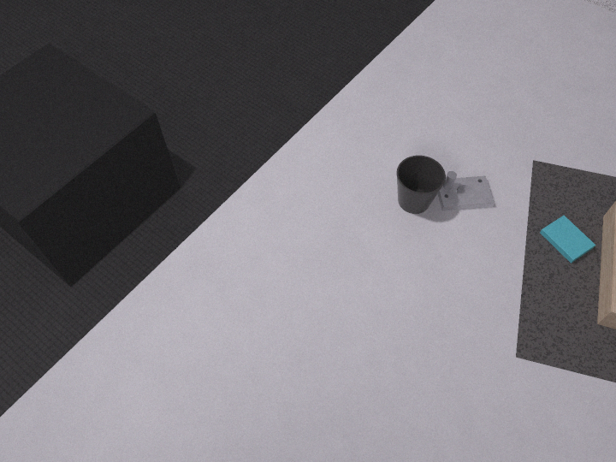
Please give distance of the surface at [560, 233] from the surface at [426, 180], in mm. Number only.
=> 248
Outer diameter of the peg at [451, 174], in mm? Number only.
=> 17
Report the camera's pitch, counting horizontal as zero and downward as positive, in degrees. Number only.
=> 58
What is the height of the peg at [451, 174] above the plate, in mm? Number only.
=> 35
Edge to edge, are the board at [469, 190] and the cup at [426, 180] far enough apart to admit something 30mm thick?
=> No
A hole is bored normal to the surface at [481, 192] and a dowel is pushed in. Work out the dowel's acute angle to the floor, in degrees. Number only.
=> 90
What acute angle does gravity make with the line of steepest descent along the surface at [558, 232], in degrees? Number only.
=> 90
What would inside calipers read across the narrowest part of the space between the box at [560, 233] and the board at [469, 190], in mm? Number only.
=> 92
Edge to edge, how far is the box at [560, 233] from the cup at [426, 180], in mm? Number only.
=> 192
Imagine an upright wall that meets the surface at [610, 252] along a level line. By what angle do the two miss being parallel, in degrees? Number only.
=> 2
